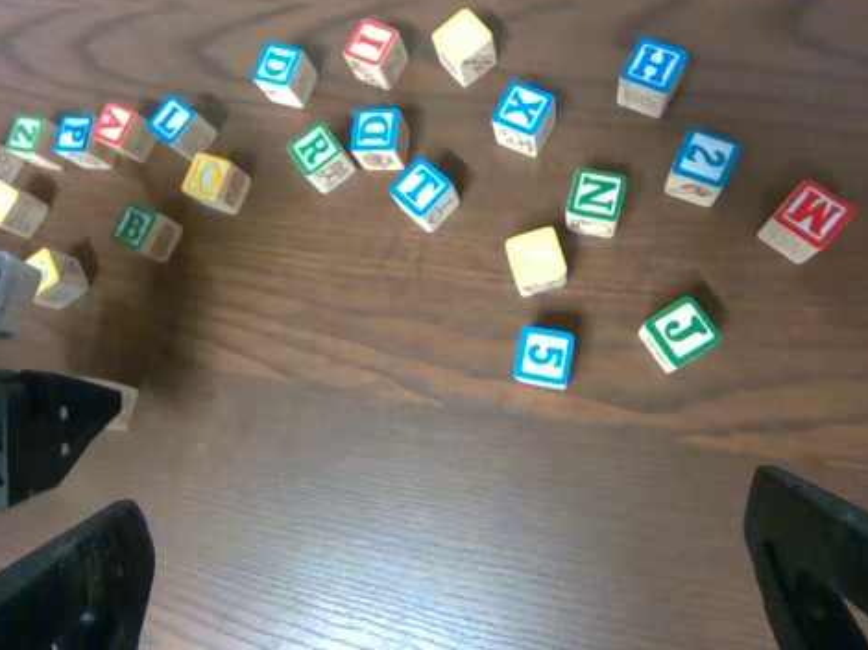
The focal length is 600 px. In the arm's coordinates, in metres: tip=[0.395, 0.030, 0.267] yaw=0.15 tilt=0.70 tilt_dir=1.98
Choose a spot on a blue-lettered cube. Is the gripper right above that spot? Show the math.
Blue-lettered cube: pixel (521, 117)
Where the gripper would land: (526, 485)
Error right in the picture ≈ 0.007 m
Error up in the picture ≈ 0.220 m
Picture right, in the arm's axes = (cos(yaw), sin(yaw)) = (cos(0.15), sin(0.15)) = (0.989, 0.149)
Picture up, in the arm's axes = (-sin(yaw), cos(yaw)) = (-0.149, 0.989)
Move = error right * picture right + error up * picture up = 0.007 * (0.989, 0.149) + 0.220 * (-0.149, 0.989) = (-0.026, 0.219) m
Target = tip + move = (0.395, 0.030) + (-0.026, 0.219) = (0.369, 0.249) m
Distance to move = sqrt((-0.026)^2 + 0.219^2) = 0.221 m
Lined up (within 0.02 m)? 0.221 >= 0.02, so no
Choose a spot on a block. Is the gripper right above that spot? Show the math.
Block: pixel (813, 215)
Where the gripper would land: (526, 485)
Error right in the picture ≈ 0.161 m
Error up in the picture ≈ 0.145 m
Picture right, in the arm's axes = (cos(yaw), sin(yaw)) = (cos(0.15), sin(0.15)) = (0.989, 0.149)
Picture up, in the arm's axes = (-sin(yaw), cos(yaw)) = (-0.149, 0.989)
Move = error right * picture right + error up * picture up = 0.161 * (0.989, 0.149) + 0.145 * (-0.149, 0.989) = (0.138, 0.167) m
Target = tip + move = (0.395, 0.030) + (0.138, 0.167) = (0.533, 0.197) m
Distance to move = sqrt(0.138^2 + 0.167^2) = 0.217 m
Lined up (within 0.02 m)? 0.217 >= 0.02, so no
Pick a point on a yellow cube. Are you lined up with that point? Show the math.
Yellow cube: pixel (534, 246)
Where the gripper would land: (526, 485)
Error right in the picture ≈ 0.011 m
Error up in the picture ≈ 0.136 m
Picture right, in the arm's axes = (cos(yaw), sin(yaw)) = (cos(0.15), sin(0.15)) = (0.989, 0.149)
Picture up, in the arm's axes = (-sin(yaw), cos(yaw)) = (-0.149, 0.989)
Move = error right * picture right + error up * picture up = 0.011 * (0.989, 0.149) + 0.136 * (-0.149, 0.989) = (-0.009, 0.136) m
Target = tip + move = (0.395, 0.030) + (-0.009, 0.136) = (0.386, 0.166) m
Distance to move = sqrt((-0.009)^2 + 0.136^2) = 0.136 m
Lined up (within 0.02 m)? 0.136 >= 0.02, so no
